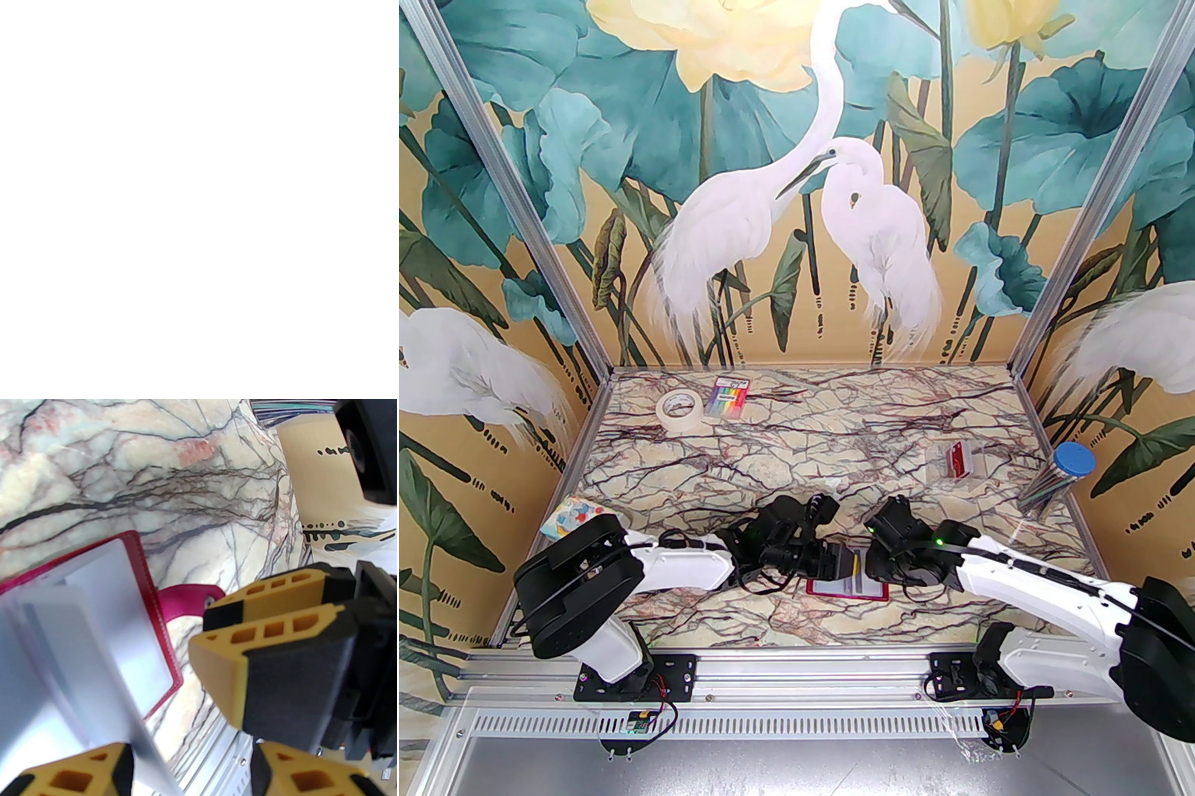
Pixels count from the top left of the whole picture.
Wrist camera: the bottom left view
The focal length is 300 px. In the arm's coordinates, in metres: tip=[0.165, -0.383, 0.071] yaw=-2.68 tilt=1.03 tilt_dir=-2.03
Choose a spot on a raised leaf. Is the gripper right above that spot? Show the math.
Raised leaf: at (81, 656)
Where the gripper would land: (87, 715)
Offset right in the image ≈ -0.030 m
Offset up in the image ≈ 0.033 m
Image right, in the arm's axes = (cos(yaw), sin(yaw)) = (cos(-2.68), sin(-2.68)) = (-0.895, -0.445)
Image up, in the arm's axes = (-sin(yaw), cos(yaw)) = (0.445, -0.895)
Move = offset right * image right + offset up * image up = -0.030 * (-0.895, -0.445) + 0.033 * (0.445, -0.895) = (0.042, -0.016) m
Goal = tip + move = (0.165, -0.383) + (0.042, -0.016) = (0.207, -0.399) m
Length of the move = sqrt(0.042^2 + (-0.016)^2) = 0.045 m
Lined up (within 0.02 m)? 0.045 >= 0.02, so no
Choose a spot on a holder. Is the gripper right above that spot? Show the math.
Holder: at (140, 569)
Where the gripper would land: (87, 715)
Offset right in the image ≈ 0.042 m
Offset up in the image ≈ 0.073 m
Image right, in the arm's axes = (cos(yaw), sin(yaw)) = (cos(-2.68), sin(-2.68)) = (-0.895, -0.445)
Image up, in the arm's axes = (-sin(yaw), cos(yaw)) = (0.445, -0.895)
Move = offset right * image right + offset up * image up = 0.042 * (-0.895, -0.445) + 0.073 * (0.445, -0.895) = (-0.005, -0.084) m
Goal = tip + move = (0.165, -0.383) + (-0.005, -0.084) = (0.160, -0.467) m
Length of the move = sqrt((-0.005)^2 + (-0.084)^2) = 0.084 m
Lined up (within 0.02 m)? 0.084 >= 0.02, so no
